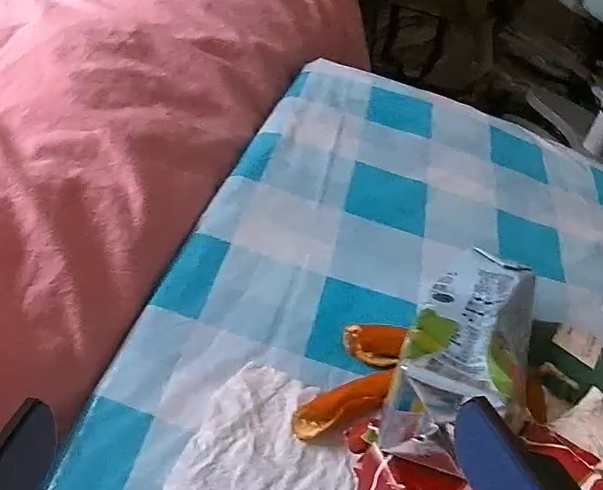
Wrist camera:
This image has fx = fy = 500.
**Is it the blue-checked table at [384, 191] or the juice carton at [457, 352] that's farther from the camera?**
the blue-checked table

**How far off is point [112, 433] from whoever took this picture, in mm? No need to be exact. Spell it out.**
one hundred ninety-five millimetres

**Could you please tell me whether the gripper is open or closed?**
The gripper is open.

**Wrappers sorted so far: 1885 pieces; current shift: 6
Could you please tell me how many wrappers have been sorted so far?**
1885 pieces

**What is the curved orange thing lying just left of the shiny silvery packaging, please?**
A piece of peel

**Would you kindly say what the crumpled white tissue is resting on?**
The crumpled white tissue is on the checked tablecloth.

